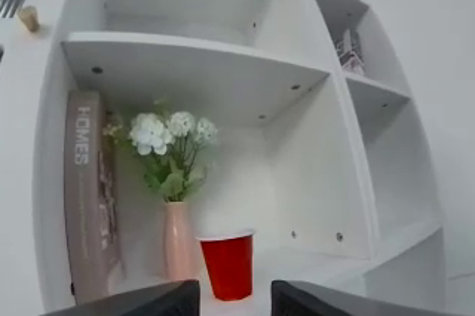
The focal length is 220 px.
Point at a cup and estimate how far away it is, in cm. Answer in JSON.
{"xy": [227, 264], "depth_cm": 24.0}
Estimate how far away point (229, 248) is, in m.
0.240
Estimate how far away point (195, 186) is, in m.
0.371
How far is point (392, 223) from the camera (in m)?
0.464
